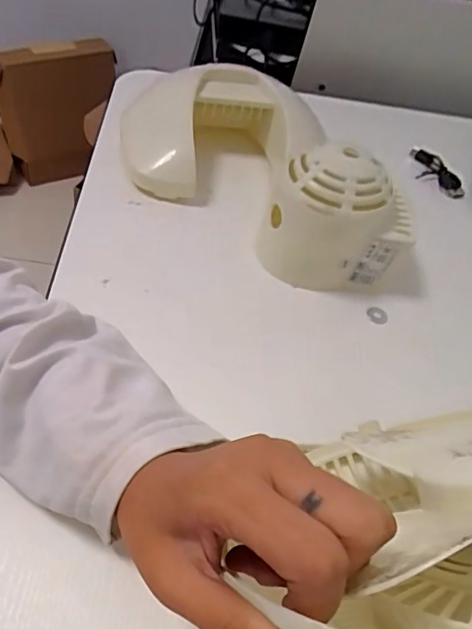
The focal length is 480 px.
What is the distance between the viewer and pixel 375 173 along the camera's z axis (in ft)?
1.225

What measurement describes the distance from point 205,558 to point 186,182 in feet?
1.136

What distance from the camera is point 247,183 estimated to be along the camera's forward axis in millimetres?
459

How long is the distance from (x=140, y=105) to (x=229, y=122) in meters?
0.086

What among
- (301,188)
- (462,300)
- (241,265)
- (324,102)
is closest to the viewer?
(301,188)

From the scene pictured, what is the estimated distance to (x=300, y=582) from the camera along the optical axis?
4.81 inches

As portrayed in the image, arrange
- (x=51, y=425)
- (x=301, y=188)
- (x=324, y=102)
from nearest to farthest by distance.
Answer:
(x=51, y=425), (x=301, y=188), (x=324, y=102)

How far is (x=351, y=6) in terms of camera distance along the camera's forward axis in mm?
618

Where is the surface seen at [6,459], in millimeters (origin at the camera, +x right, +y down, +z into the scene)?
(-120, 75, 218)

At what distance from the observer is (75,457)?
200 millimetres

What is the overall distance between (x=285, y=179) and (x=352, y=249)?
0.069 m

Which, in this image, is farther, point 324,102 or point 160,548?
point 324,102

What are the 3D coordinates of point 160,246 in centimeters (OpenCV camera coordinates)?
(-6.9, -4.9, 40.9)

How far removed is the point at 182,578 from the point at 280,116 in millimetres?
432

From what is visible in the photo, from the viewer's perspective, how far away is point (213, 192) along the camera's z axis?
0.458 metres

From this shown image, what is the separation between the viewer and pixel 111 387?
0.230 m

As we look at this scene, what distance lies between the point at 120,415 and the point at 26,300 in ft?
0.322

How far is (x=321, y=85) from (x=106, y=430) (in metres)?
0.580

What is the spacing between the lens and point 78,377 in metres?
0.230

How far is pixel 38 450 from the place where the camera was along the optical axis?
21.5 centimetres

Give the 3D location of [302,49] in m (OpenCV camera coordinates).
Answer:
(0.057, -0.277, 0.645)

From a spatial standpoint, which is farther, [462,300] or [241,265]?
[462,300]
